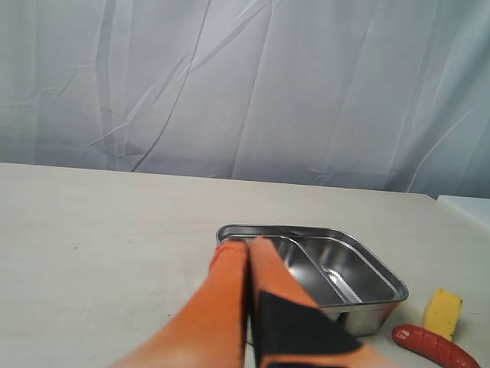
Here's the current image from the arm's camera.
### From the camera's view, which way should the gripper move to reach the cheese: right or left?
right

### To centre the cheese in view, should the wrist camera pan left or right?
right

